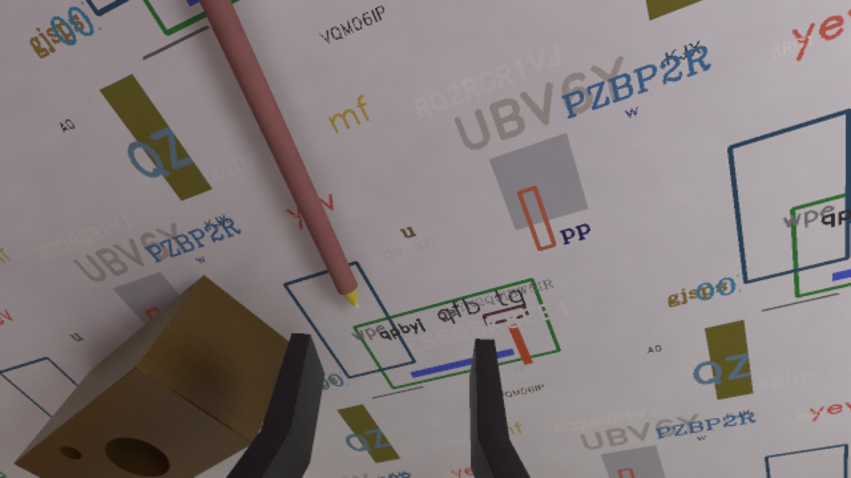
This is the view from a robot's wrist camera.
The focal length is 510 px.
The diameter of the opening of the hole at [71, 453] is 0.7 cm.
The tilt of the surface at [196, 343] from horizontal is 90 deg.
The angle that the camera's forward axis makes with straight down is 33 deg.
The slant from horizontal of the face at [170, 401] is 0 deg.
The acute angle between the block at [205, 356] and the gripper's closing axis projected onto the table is 41 deg.
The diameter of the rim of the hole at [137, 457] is 2.2 cm.
